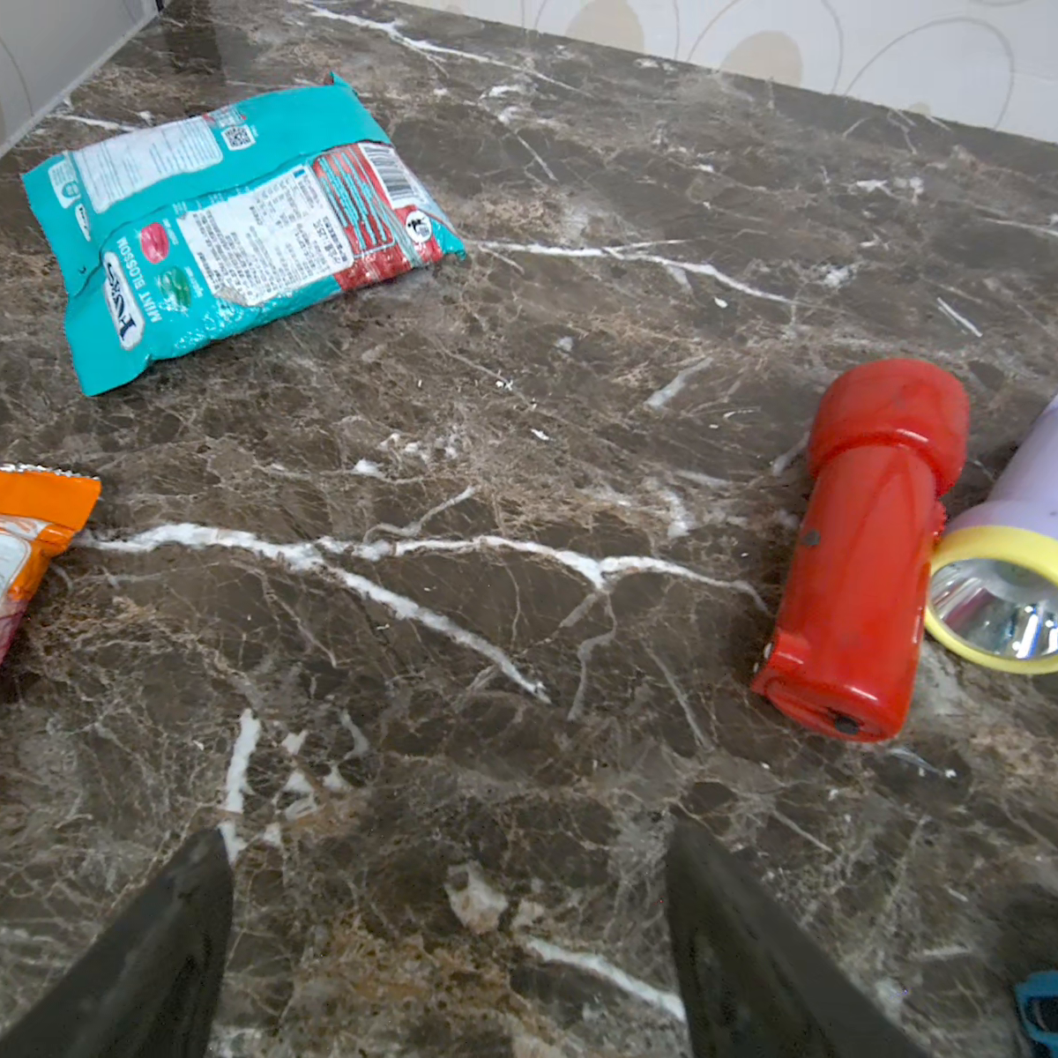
Check the length of the outer red flashlight near (886,450). (Unit: cm) Answer: 12.3 centimeters
Camera distance of the outer red flashlight near (886,450) (cm)? Answer: 19.6 centimeters
Distance of the lilac flashlight near (1027,563) relative to the outer red flashlight near (886,450) (cm)? Answer: 4.7 centimeters
